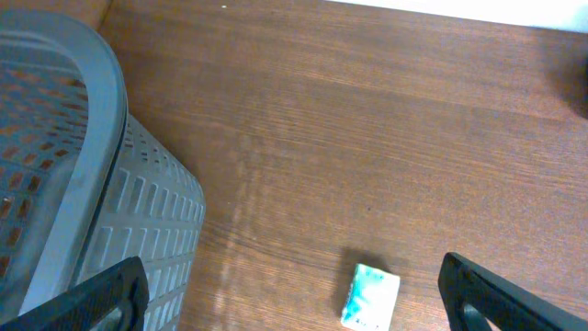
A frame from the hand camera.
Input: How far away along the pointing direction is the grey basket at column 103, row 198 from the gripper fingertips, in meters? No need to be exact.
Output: approx. 0.06 m
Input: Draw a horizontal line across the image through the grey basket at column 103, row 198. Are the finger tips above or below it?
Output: below
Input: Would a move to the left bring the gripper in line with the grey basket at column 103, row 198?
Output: yes
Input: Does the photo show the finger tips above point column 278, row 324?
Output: yes
